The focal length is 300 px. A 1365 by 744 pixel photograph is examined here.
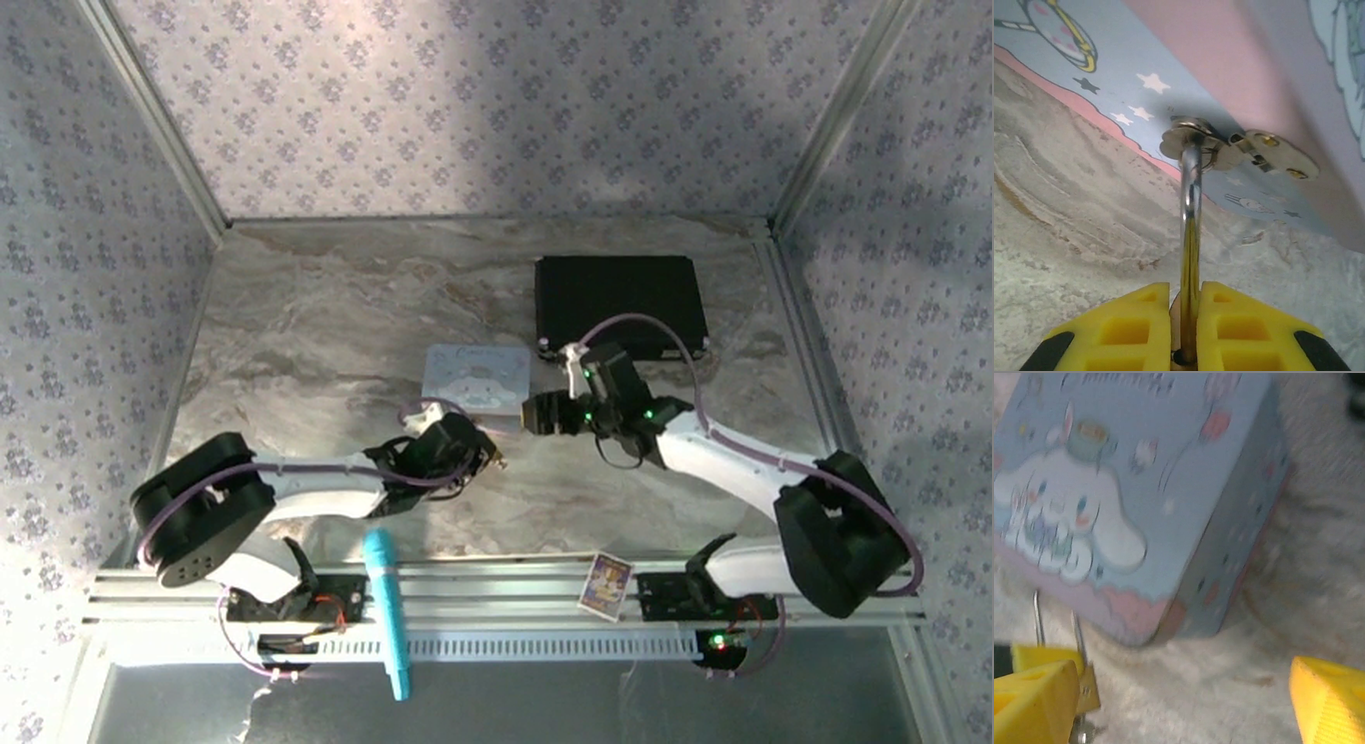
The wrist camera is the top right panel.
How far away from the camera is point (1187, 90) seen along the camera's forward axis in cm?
5.0

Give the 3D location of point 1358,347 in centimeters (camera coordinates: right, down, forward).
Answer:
(26.5, 24.0, 44.6)

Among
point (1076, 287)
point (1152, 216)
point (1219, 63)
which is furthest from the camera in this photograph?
point (1152, 216)

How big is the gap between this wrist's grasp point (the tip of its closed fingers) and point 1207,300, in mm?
18

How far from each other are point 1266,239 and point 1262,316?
5.26 inches

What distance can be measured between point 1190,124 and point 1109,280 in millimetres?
78

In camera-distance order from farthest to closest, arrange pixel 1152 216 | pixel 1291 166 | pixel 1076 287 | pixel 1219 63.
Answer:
pixel 1152 216 → pixel 1076 287 → pixel 1291 166 → pixel 1219 63

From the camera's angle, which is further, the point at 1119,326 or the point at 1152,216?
the point at 1152,216

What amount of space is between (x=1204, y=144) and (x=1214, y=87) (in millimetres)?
17

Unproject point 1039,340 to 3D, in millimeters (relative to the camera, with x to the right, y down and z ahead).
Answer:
(-46, 51, 98)

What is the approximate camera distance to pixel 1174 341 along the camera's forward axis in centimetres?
6.9

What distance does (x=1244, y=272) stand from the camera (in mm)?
183

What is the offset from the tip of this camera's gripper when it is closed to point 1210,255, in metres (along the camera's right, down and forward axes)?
(0.015, 0.001, 0.064)

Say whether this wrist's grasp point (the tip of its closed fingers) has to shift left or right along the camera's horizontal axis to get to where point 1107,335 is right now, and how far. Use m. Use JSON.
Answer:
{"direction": "left", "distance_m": 0.017}

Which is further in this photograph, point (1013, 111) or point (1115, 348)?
point (1013, 111)

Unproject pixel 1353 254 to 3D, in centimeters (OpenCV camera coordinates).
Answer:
(20.3, 8.0, 35.1)

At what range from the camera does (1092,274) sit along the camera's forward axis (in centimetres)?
10.9

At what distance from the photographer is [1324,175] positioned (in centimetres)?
6.3

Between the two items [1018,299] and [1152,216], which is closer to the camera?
[1018,299]

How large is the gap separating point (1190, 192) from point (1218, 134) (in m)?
0.01

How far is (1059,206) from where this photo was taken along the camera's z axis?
97mm

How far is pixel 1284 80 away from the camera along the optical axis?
41mm

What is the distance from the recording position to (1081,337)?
61 millimetres

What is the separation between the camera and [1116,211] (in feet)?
0.37

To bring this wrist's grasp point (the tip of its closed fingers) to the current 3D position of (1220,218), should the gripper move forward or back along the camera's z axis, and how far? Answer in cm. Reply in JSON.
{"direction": "forward", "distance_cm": 6.6}
